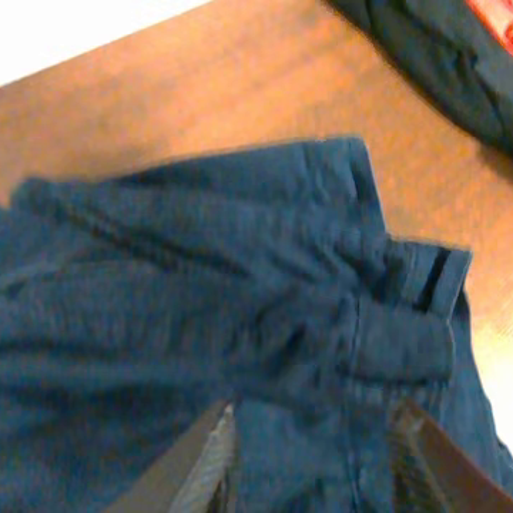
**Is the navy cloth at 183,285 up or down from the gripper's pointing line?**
down

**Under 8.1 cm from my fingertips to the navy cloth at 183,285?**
no

